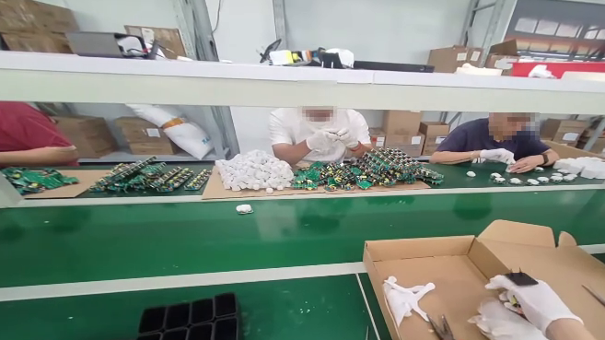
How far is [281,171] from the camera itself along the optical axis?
1.023 metres

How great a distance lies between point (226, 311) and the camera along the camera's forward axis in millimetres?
412

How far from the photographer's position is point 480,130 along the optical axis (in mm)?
1331

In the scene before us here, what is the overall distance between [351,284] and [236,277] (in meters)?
0.242

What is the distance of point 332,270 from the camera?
587mm

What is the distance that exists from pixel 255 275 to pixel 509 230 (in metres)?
0.576

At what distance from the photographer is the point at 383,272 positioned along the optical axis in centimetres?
52.0

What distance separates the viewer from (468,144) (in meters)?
1.343

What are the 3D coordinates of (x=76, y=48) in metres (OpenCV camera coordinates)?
(-0.249, -0.169, 0.445)

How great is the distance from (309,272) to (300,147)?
2.318 ft

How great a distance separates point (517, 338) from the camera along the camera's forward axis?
1.026 feet

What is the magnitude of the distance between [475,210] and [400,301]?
1.217 m

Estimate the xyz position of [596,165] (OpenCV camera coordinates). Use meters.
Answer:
(1.337, -0.051, 1.191)

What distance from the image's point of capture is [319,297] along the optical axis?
486 millimetres

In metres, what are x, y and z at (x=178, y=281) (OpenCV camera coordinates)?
(-0.248, 0.294, 0.577)

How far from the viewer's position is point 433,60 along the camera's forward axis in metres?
3.022

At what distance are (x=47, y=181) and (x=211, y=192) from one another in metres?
0.487
